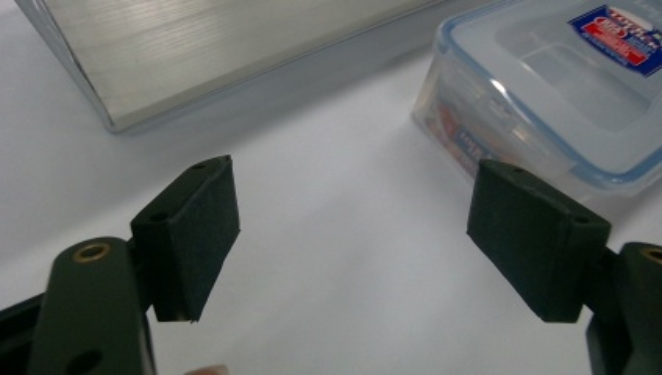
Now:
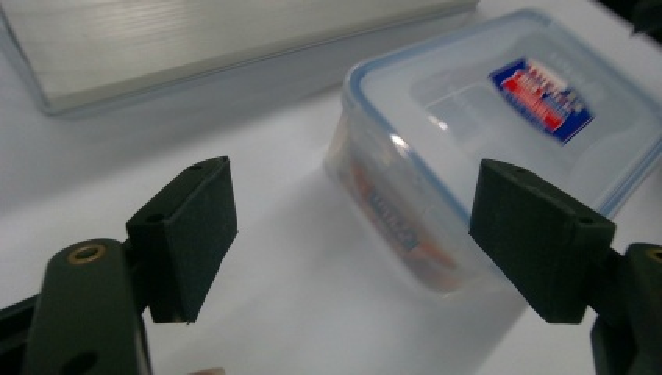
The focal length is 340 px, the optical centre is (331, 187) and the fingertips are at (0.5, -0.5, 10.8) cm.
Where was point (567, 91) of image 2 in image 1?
[652, 32]
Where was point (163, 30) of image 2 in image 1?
[200, 46]
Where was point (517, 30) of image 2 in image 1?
out of view
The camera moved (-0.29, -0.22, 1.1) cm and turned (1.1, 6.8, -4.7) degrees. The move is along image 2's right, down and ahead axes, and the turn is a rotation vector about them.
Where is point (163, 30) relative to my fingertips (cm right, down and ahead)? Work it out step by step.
Same point in image 1: (200, 46)
Lens distortion: small
Without the rotation = (200, 46) rotated by (-1.1, -6.8, 4.7) degrees = (165, 34)
Parallax in y = 34 - 30 = 4 px, too small to triangulate
Depth ≈ 21.5 cm
Right of the camera ≈ -10.7 cm
Down from the camera ≈ -10.1 cm
From the fingertips = (right, down, depth) - fingertips = (-10.7, -10.1, 21.5) - (0.5, -0.5, 10.8) = (-11.2, -9.6, 10.7) cm
Between the fingers? no
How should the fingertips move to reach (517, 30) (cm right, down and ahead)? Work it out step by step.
Same point in image 1: out of view, so can't triangulate
Depth ≈ 21.6 cm
Right of the camera ≈ 12.0 cm
Down from the camera ≈ -10.1 cm
From the fingertips = (right, down, depth) - fingertips = (12.0, -10.1, 21.6) - (0.5, -0.5, 10.8) = (11.5, -9.6, 10.8) cm
Between the fingers? no
